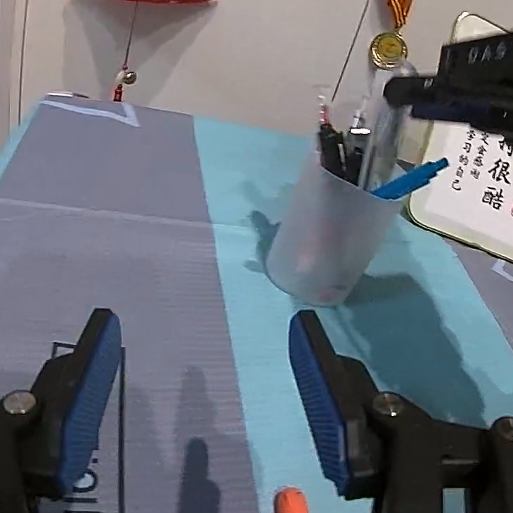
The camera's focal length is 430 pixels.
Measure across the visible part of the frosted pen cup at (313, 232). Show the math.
Real size ≈ 6.4 cm
Opposite edges: (282, 219), (372, 258)
Size in the image = sqrt((372 - 282)^2 + (258 - 219)^2) = 98 px
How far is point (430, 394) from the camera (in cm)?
24.1
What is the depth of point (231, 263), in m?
0.30
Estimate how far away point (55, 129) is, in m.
0.39
